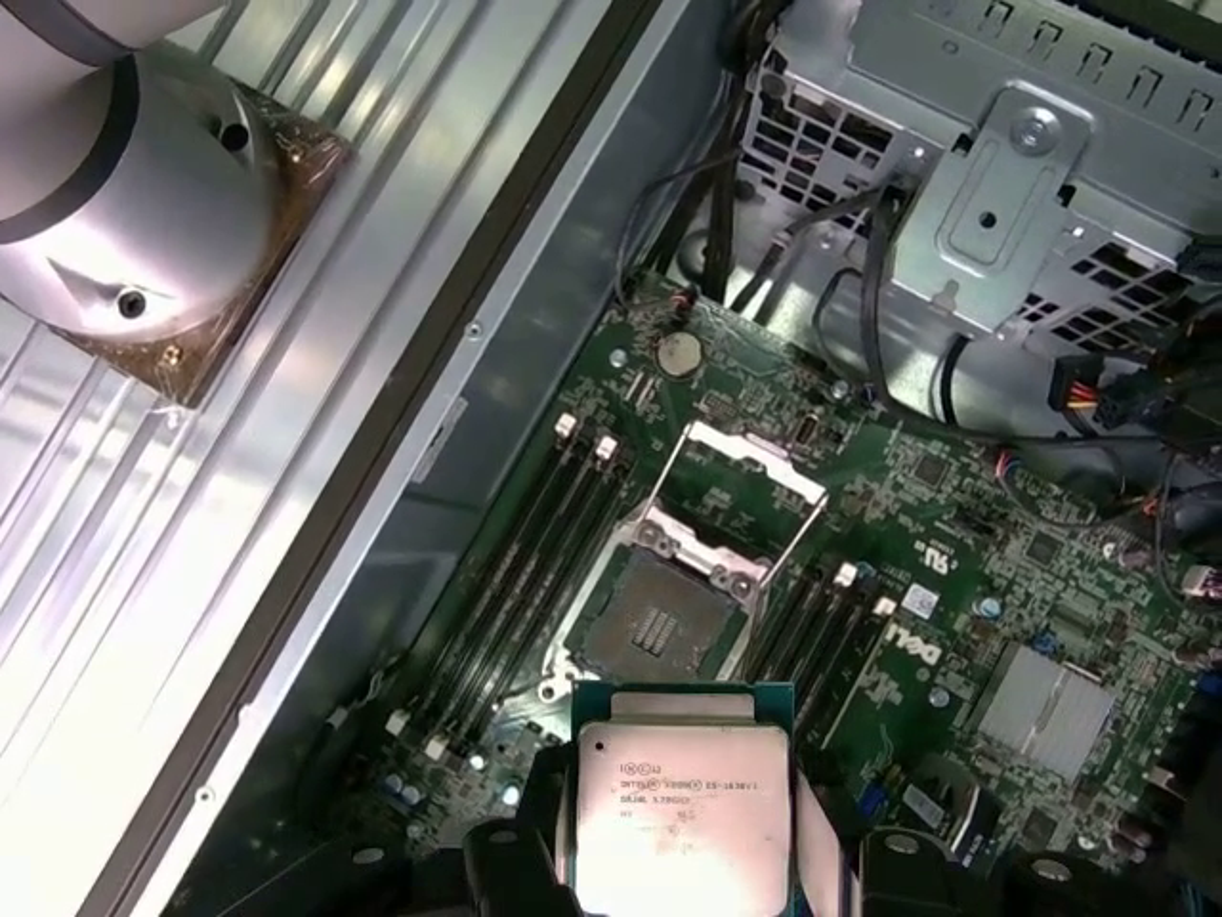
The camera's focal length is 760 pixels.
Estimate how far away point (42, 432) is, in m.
0.384
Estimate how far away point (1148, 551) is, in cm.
32.4
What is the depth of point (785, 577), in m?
0.334
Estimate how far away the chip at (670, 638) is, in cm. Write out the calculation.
Real size ≈ 5.0 cm
Endpoints: (607, 600), (705, 659)
Size in the image = √((705 - 607)² + (659 - 600)²) = 114 px
Distance from the camera = focal length · real size / size in the image = 760 · 5.0 / 114 = 33.3 cm
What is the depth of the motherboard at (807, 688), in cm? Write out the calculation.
Real size ≈ 30.9 cm
Endpoints: (473, 541), (1141, 835)
Size in the image = √((1141 - 473)² + (835 - 541)²) = 730 px
Distance from the camera = focal length · real size / size in the image = 760 · 30.9 / 730 = 32.2 cm
